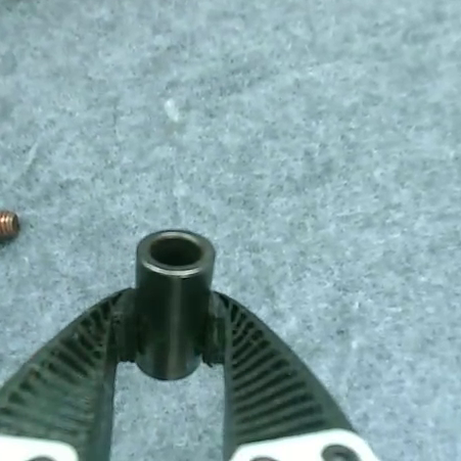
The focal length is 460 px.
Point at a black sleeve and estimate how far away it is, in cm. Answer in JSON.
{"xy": [172, 300], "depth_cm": 10.1}
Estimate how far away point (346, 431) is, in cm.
7.8
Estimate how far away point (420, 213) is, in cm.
16.0
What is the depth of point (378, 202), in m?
0.161
